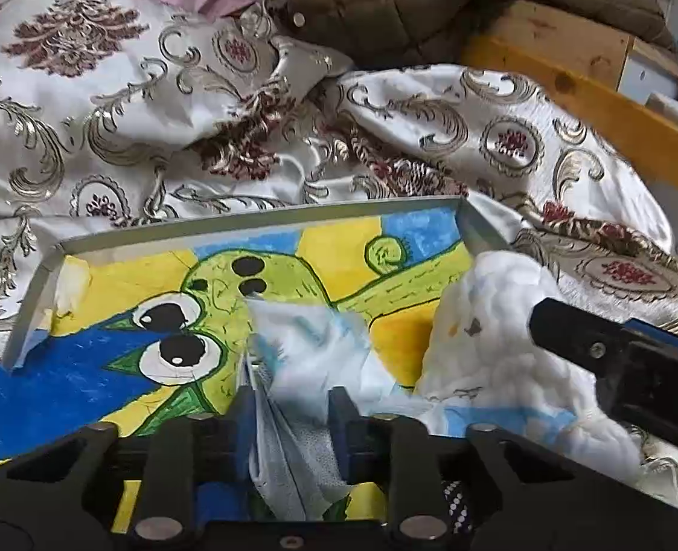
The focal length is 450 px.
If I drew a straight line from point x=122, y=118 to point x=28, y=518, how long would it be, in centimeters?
40.1 centimeters

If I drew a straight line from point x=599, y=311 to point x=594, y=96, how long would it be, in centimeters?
28.6 centimeters

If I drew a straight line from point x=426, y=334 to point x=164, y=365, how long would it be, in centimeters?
17.9 centimeters

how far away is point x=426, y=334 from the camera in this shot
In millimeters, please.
309 millimeters

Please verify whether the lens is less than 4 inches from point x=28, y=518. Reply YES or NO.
YES

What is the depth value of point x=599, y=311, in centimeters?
26.9 centimeters

